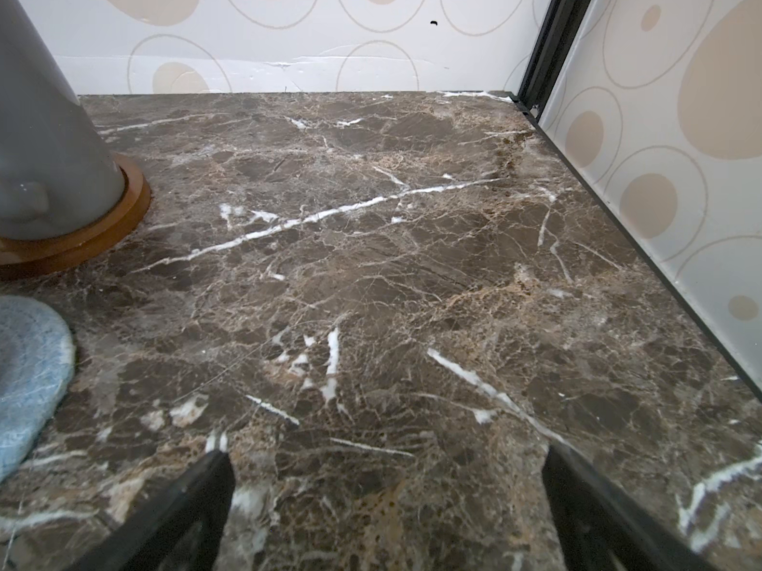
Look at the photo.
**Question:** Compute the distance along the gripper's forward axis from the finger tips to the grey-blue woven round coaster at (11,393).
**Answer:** The grey-blue woven round coaster at (11,393) is 2.0 inches ahead.

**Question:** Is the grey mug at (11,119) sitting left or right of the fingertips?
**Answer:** Left for the grey mug at (11,119).

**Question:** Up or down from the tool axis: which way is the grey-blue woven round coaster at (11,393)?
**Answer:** To aim directly at the grey-blue woven round coaster at (11,393), the end effector must shift, in its own frame, down.

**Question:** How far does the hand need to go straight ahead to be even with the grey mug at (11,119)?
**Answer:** 4.4 inches in the pointing direction.

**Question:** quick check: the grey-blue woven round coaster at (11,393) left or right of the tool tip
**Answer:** Left for the grey-blue woven round coaster at (11,393).

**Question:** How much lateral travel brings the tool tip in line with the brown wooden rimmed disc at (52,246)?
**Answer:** Approximately 7.8 inches left.

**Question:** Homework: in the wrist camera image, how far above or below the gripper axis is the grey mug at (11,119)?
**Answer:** 3.2 inches up.

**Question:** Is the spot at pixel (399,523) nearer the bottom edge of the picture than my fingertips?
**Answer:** Yes.

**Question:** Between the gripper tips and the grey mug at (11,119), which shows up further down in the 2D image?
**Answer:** In the 2D image, the gripper tips appear further down.

